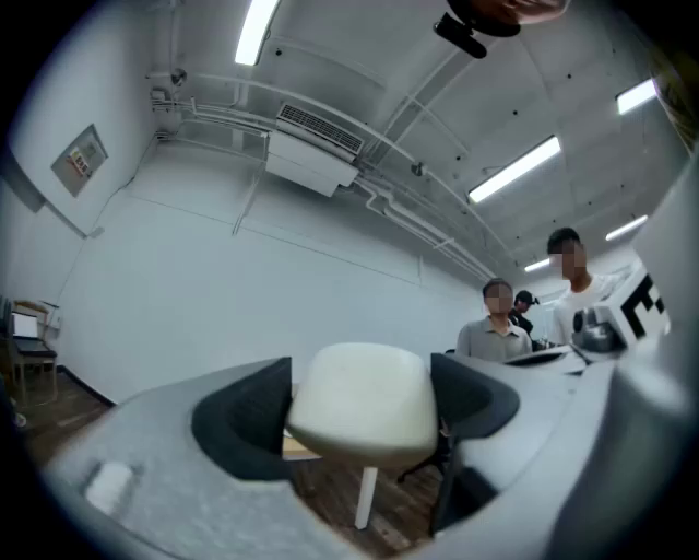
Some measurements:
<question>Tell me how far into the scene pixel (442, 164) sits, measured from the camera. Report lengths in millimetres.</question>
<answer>approximately 1875 mm</answer>
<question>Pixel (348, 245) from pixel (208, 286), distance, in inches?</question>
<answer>approximately 62.2 in</answer>
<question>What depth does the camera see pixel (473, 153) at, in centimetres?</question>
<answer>approximately 158.5 cm</answer>
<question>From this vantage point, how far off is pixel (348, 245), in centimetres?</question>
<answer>approximately 204.7 cm</answer>
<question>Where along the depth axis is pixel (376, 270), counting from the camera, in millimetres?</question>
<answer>approximately 2134 mm</answer>
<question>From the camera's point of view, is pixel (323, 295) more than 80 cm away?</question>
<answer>yes</answer>
